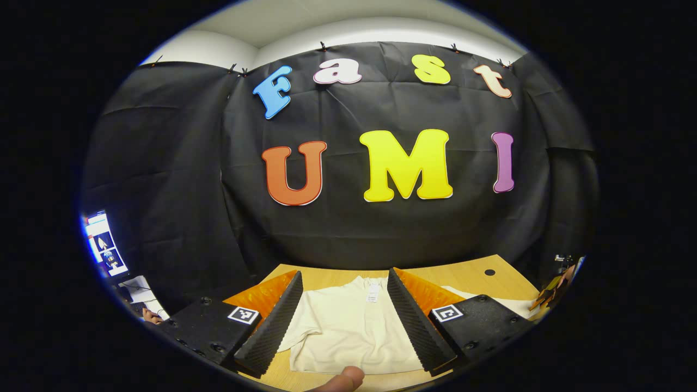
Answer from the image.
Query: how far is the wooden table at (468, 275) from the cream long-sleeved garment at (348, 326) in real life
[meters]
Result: 0.504 m
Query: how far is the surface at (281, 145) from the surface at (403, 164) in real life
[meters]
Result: 0.511 m
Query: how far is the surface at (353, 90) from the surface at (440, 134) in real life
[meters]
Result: 0.402 m
